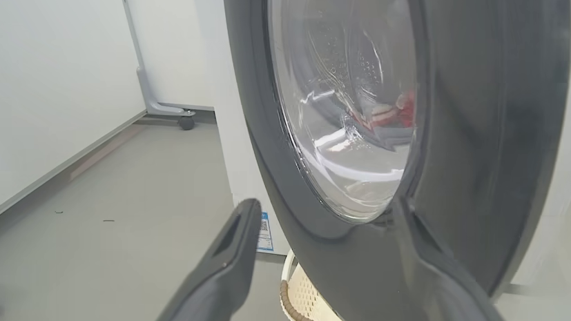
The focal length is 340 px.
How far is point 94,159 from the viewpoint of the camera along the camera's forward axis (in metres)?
1.19

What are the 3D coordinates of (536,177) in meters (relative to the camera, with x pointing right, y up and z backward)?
(0.081, -0.006, -0.101)

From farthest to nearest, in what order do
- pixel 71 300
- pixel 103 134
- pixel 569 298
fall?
pixel 103 134 > pixel 71 300 > pixel 569 298

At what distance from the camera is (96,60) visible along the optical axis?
1.09 m

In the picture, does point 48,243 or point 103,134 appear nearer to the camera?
point 48,243

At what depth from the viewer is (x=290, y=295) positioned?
1.613ft

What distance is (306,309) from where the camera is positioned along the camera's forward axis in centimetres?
56.5

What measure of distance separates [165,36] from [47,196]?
2.016 ft

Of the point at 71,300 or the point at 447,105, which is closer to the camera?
the point at 447,105

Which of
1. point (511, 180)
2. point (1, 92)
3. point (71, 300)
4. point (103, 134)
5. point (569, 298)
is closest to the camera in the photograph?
point (511, 180)

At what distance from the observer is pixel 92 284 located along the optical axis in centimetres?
71.6

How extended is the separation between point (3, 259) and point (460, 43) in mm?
1014

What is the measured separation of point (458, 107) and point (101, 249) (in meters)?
0.87

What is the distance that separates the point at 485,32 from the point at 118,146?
1.33 metres

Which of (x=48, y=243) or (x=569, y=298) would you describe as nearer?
(x=569, y=298)

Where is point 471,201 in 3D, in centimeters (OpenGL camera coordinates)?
(6.9, -1.6, -11.9)

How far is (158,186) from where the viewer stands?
1015mm

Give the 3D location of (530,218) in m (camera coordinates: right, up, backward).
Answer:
(0.083, -0.020, -0.106)

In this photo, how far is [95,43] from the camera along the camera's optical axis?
3.537 feet

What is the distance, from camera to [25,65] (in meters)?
0.89

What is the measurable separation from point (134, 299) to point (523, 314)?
0.71m

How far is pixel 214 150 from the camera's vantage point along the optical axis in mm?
1176

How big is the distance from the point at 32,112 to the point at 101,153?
1.038ft
